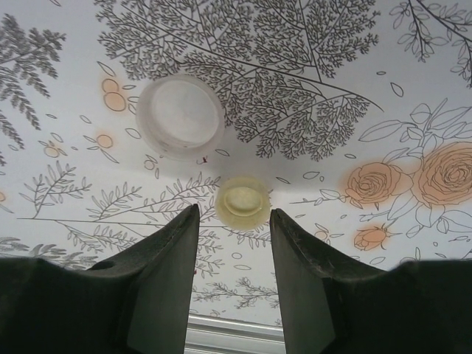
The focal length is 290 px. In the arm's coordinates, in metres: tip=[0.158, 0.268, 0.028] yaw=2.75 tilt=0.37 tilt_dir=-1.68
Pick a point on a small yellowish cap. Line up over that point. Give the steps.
Small yellowish cap: pixel (243, 199)
Spot straight below the gripper: (237, 197)
Error right in the image ≈ 0.003 m
Error up in the image ≈ -0.001 m
Image right, in the arm's axes = (cos(yaw), sin(yaw)) = (cos(2.75), sin(2.75)) = (-0.924, 0.382)
Image up, in the arm's axes = (-sin(yaw), cos(yaw)) = (-0.382, -0.924)
Move = error right × image right + error up × image up = 0.003 × (-0.924, 0.382) + (-0.001) × (-0.382, -0.924) = (-0.002, 0.002) m
Goal = tip + move = (0.158, 0.268) + (-0.002, 0.002) = (0.156, 0.270) m
Distance to move = √((-0.002)² + 0.002²) = 0.003 m
Lined up to begin with (within 0.02 m)? 0.003 < 0.02, so yes
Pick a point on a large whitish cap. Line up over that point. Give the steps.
Large whitish cap: pixel (179, 116)
Spot straight below the gripper: (237, 197)
Error right in the image ≈ -0.029 m
Error up in the image ≈ 0.046 m
Image right, in the arm's axes = (cos(yaw), sin(yaw)) = (cos(2.75), sin(2.75)) = (-0.924, 0.382)
Image up, in the arm's axes = (-sin(yaw), cos(yaw)) = (-0.382, -0.924)
Move = error right × image right + error up × image up = -0.029 × (-0.924, 0.382) + 0.046 × (-0.382, -0.924) = (0.009, -0.054) m
Goal = tip + move = (0.158, 0.268) + (0.009, -0.054) = (0.167, 0.214) m
Distance to move = √(0.009² + (-0.054)²) = 0.055 m
Lined up to begin with (within 0.02 m)? 0.055 ≥ 0.02, so no
